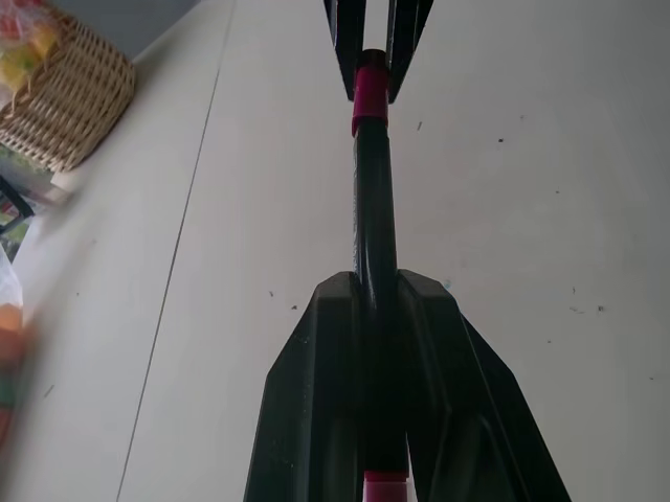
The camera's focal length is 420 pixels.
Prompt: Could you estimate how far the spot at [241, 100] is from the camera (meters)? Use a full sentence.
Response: The z-distance from the camera to the spot at [241, 100] is 0.317 m.

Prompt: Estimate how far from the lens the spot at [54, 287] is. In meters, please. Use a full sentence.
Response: In camera coordinates, the spot at [54, 287] has a depth of 0.371 m.

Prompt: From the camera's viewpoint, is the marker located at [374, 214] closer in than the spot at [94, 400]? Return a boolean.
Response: True

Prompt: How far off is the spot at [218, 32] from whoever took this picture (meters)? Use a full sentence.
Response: As far as I can tell, the spot at [218, 32] is 0.417 m from the camera.

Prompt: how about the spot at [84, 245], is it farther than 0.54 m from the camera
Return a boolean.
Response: False

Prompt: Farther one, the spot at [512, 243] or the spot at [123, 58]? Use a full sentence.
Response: Checking the spot at [512, 243] against the spot at [123, 58], the farther from the camera turns out to be the spot at [123, 58].

